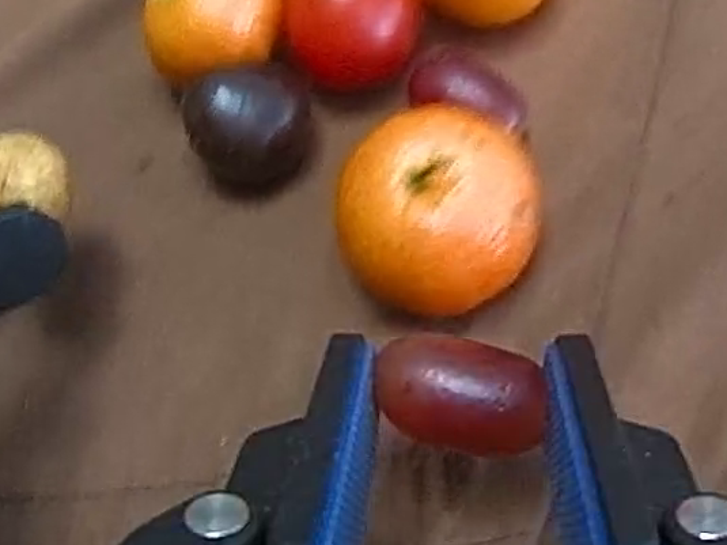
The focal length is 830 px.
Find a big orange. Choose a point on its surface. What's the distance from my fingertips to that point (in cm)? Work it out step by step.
Where the fingertips would meet: at (464, 378), depth ≈ 12.9 cm
Big orange: at (442, 196), depth ≈ 14.7 cm
Ahead = object depth − fingertip depth = 14.7 − 12.9 = 1.8 cm
Right of the fingertips ≈ -0.4 cm
Down from the fingertips ≈ -2.8 cm
Straight-line distance = √(ahead² + right² + down²) = √(1.8² + (-0.4)² + (-2.8)²) = 3.4 cm
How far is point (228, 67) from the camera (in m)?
0.18
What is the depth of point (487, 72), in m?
0.18
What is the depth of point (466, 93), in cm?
17.6
